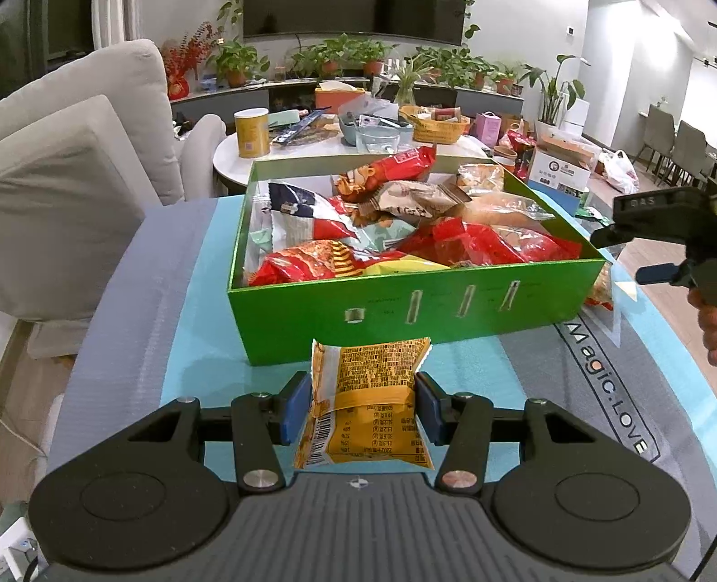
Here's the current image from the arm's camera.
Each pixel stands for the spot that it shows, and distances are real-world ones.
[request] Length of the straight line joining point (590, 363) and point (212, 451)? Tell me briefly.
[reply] The estimated distance from point (212, 451) to point (590, 363) is 28.6 cm.
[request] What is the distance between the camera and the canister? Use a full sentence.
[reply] Judging by eye, the canister is 73.4 cm from the camera.
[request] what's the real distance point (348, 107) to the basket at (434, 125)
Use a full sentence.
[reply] The segment joining point (348, 107) and the basket at (434, 125) has a length of 24.3 cm.
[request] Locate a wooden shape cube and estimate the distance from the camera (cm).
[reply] There isn't a wooden shape cube in this view.
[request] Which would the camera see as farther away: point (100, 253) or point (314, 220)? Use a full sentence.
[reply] Ranking point (100, 253) and point (314, 220) by depth, the farther comes out as point (100, 253).
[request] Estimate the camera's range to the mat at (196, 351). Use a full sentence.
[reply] From where the picture was taken, the mat at (196, 351) is about 22.8 cm away.
